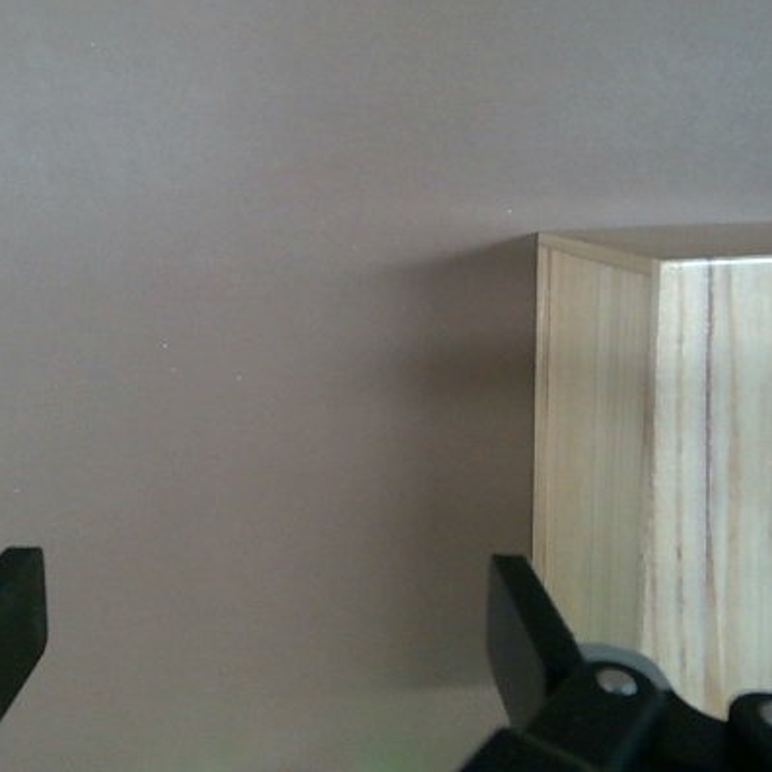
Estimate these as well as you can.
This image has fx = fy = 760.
The wooden box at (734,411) sits 16.5 inches from the camera.
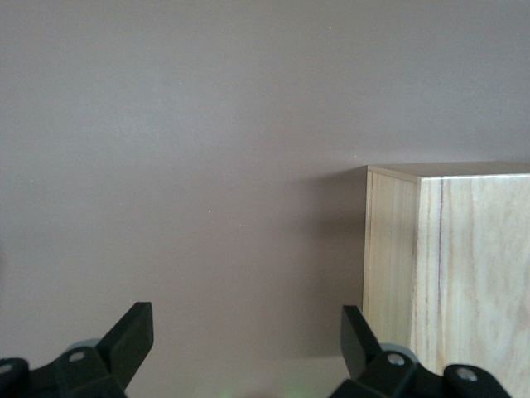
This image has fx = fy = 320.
The wooden box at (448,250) sits 16.9 inches from the camera.
